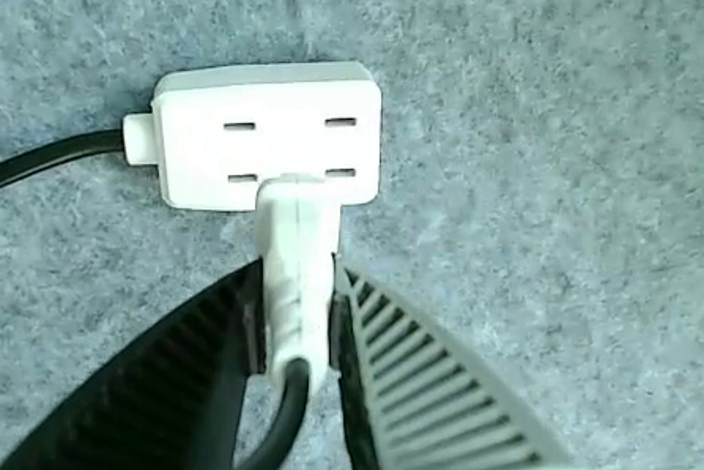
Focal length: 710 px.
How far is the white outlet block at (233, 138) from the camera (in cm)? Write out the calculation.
Actual size ≈ 5.6 cm
Opposite edges: (125, 142), (380, 133)
Size in pixels = √((380 − 125)² + (142 − 133)²) = 255 px
Depth = focal length × actual size / size in pixels = 710 × 5.6 / 255 = 15.6 cm
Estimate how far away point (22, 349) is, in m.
0.182
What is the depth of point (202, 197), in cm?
15.7
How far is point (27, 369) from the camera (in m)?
0.184
